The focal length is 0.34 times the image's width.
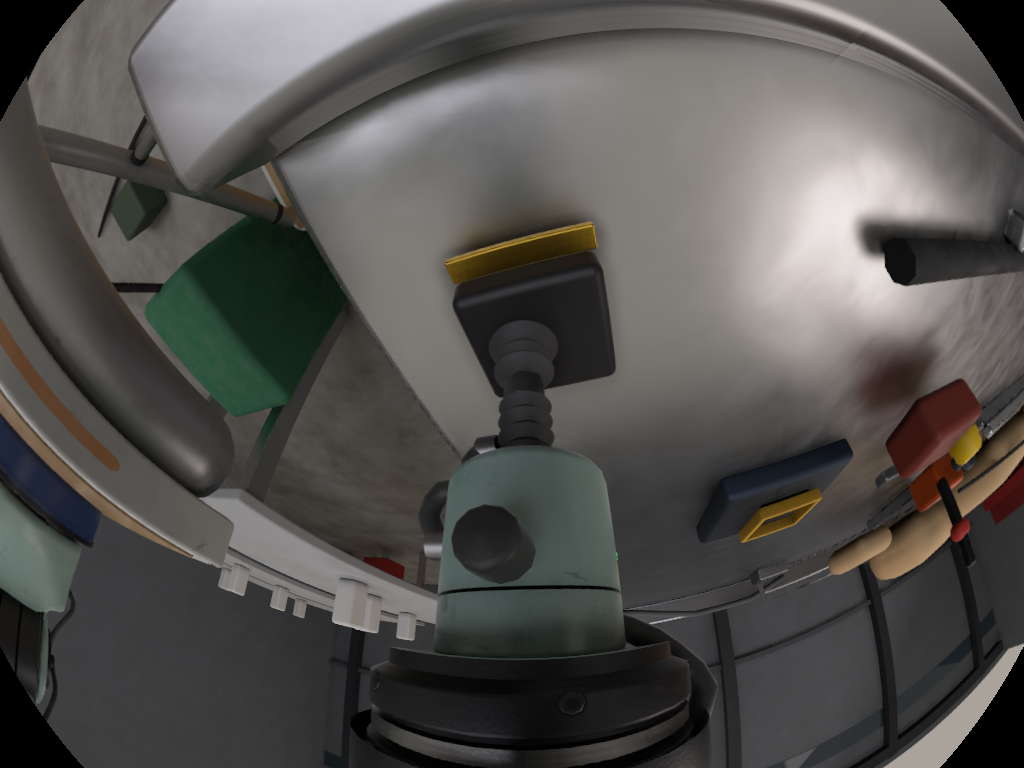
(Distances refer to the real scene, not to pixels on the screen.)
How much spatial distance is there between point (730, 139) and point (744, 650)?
5.071 metres

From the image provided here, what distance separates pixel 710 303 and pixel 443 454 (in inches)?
69.63

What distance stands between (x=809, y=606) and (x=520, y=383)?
17.880 ft

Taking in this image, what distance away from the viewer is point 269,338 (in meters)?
0.710

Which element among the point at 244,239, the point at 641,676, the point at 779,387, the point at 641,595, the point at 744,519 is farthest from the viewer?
the point at 641,595

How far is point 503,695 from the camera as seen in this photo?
3.1 centimetres

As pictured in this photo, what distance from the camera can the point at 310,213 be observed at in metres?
0.114

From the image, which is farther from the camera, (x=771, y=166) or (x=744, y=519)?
(x=744, y=519)

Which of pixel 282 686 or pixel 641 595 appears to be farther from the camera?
pixel 282 686

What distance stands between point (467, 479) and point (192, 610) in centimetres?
492.2

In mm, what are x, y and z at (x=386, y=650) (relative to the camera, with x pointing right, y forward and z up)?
(-1885, 3892, -4003)

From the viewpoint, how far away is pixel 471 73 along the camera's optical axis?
81 mm

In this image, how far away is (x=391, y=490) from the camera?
7.061ft

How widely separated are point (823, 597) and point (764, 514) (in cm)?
525.5

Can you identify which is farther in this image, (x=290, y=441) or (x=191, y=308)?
(x=290, y=441)

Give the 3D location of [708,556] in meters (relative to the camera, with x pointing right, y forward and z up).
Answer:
(0.364, 0.516, -0.320)

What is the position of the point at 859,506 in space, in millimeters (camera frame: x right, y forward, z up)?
(810, 478, -285)

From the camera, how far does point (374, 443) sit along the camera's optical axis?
5.724ft

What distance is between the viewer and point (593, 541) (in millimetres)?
60

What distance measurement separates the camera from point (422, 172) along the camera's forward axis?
0.107 meters

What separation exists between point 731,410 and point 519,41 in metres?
0.235

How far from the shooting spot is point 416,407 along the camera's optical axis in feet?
4.994

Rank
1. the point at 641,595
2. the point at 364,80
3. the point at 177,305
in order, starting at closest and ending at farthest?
the point at 364,80 < the point at 177,305 < the point at 641,595
